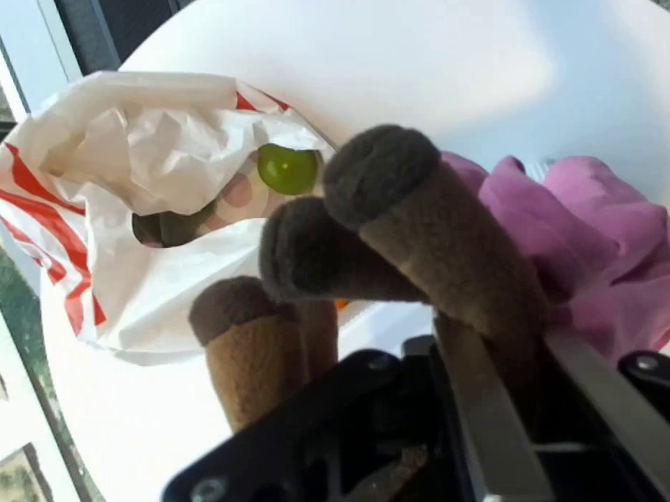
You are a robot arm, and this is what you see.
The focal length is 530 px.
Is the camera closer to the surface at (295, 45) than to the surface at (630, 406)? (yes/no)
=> No
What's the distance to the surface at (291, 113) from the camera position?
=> The camera depth at the surface at (291, 113) is 55.3 cm.
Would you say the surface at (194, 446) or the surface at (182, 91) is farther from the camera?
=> Of the surface at (194, 446) and the surface at (182, 91), the one with the larger depth is the surface at (194, 446).
